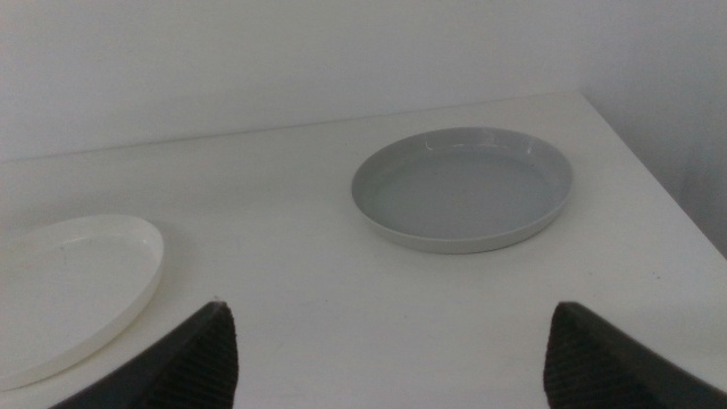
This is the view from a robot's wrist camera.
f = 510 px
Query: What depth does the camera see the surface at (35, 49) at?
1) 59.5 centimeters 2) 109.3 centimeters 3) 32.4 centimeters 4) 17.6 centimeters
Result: 1
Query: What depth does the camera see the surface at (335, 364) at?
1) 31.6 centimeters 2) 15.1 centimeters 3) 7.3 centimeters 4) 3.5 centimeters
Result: 1
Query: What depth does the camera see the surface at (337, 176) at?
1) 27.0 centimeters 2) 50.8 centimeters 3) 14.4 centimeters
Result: 2
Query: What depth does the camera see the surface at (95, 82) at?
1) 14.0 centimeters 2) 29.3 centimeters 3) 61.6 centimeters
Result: 3
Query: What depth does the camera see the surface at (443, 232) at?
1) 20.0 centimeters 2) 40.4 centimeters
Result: 2
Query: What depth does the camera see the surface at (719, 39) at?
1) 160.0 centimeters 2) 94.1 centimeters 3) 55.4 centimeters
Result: 3
